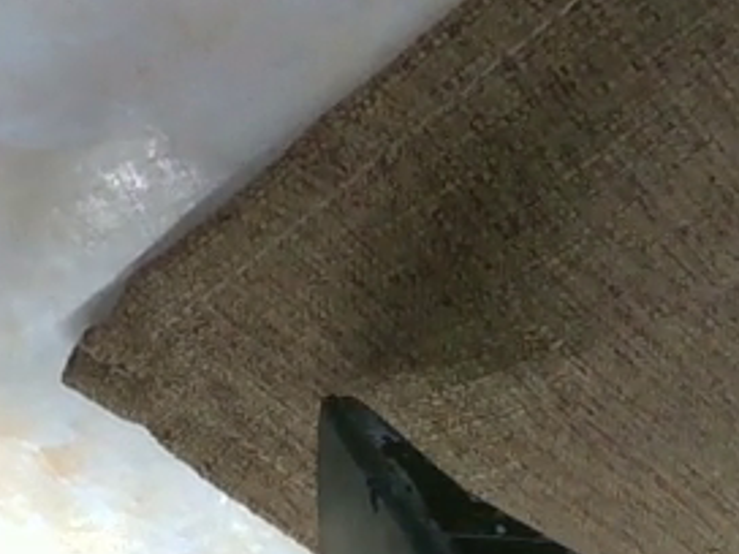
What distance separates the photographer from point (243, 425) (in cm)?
16.0

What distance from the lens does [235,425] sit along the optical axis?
0.160 m

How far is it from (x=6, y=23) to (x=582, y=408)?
88mm

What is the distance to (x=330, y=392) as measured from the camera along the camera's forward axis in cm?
15.7

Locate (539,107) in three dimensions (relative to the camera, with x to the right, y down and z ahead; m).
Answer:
(0.017, -0.018, 0.133)

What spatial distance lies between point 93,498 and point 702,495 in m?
0.085

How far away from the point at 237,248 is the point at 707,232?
0.176 ft

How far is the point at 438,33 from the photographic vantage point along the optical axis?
127mm

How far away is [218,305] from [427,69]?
4.0 centimetres

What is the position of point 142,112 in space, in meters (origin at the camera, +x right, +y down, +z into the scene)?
(-0.026, -0.018, 0.130)

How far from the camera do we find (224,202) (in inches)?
5.43

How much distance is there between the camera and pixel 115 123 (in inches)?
5.15

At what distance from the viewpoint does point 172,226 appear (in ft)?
0.458

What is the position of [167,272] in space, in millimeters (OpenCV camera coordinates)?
(-25, 0, 144)

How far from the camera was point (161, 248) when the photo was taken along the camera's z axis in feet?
0.464

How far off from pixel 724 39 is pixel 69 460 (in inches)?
3.91

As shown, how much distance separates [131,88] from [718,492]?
98 mm

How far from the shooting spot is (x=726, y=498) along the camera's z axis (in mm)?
172
